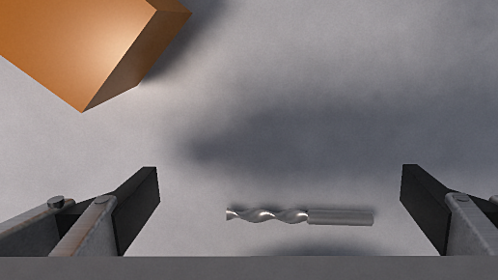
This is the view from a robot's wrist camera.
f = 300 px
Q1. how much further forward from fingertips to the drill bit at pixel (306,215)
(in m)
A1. 0.028 m in the pointing direction.

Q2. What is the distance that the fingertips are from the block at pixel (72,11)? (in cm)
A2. Roughly 9.7 cm.

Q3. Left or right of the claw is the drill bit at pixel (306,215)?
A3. That's right.

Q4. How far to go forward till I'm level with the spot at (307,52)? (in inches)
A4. 1.2 in from the fingertips.

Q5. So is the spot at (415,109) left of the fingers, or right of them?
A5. Right, judging by the image.

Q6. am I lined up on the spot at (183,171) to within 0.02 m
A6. No.

